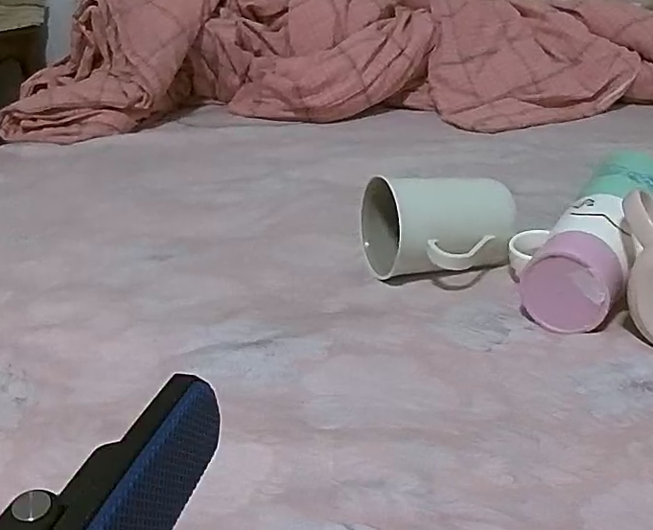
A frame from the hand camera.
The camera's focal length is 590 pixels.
From where the picture was taken, the spot at [205, 168] is about 79.1 centimeters away.
The range from the camera to the spot at [192, 163] is 81.4 centimeters.
Taking the spot at [366, 245] as the reference, the spot at [422, 56] is farther away by 58.1 centimeters.
The spot at [222, 103] lies at roughly 121.1 centimeters from the camera.
